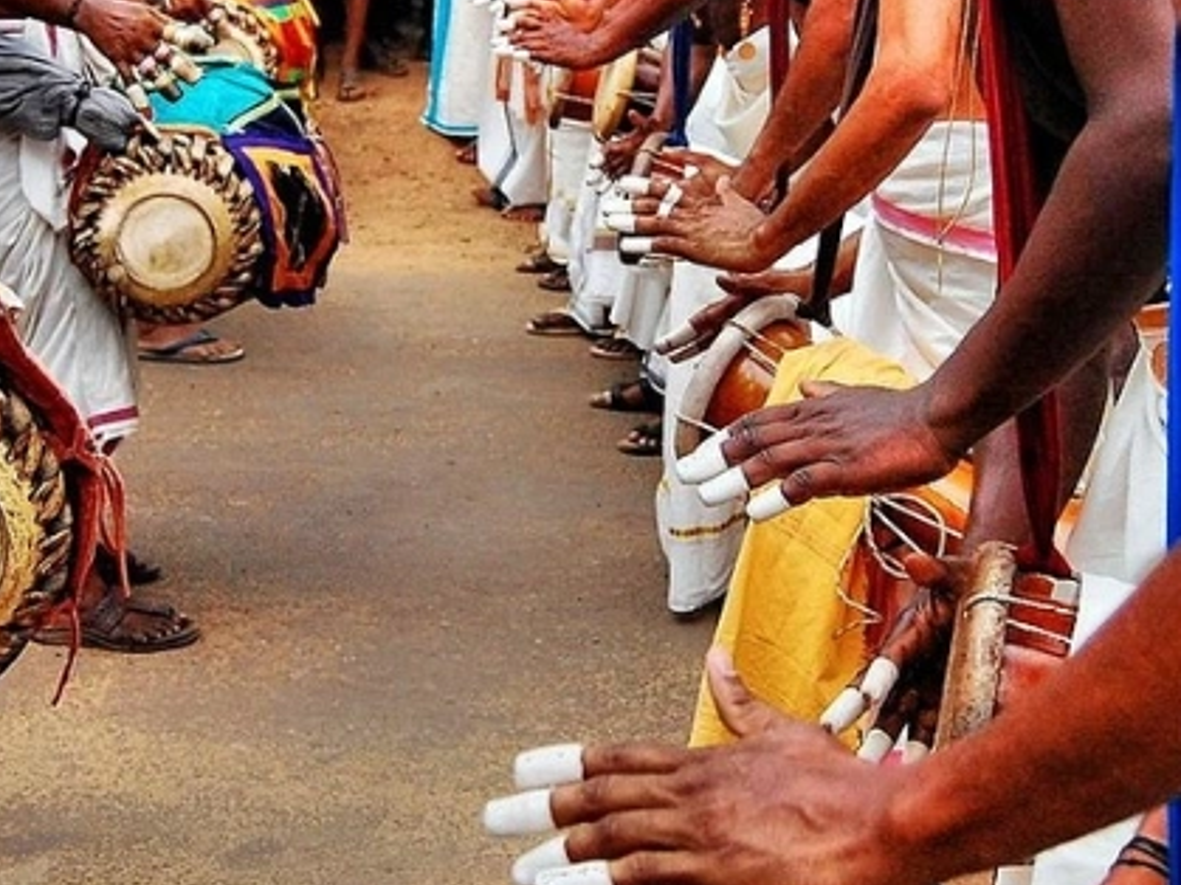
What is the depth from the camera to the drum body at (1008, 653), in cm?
252.7
